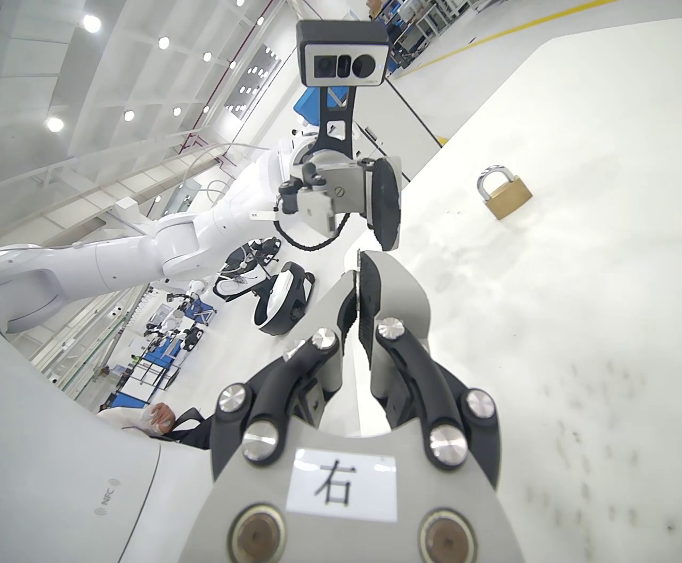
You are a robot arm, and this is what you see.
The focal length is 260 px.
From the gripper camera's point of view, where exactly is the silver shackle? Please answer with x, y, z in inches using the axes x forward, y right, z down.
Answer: 11.0, 6.4, -4.0
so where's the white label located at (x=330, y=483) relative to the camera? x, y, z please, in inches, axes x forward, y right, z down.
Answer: 1.9, -0.1, 1.7
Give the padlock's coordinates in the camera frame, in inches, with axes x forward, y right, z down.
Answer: 11.0, 7.6, -3.1
